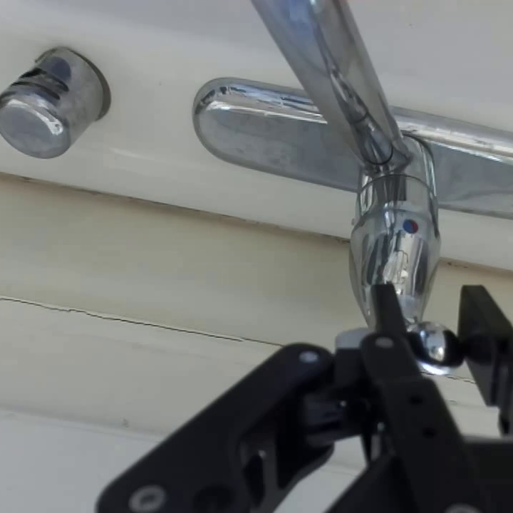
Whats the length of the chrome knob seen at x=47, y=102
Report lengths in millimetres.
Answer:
It's about 68 millimetres long.
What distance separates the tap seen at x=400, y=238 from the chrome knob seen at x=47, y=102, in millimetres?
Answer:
approx 204 millimetres
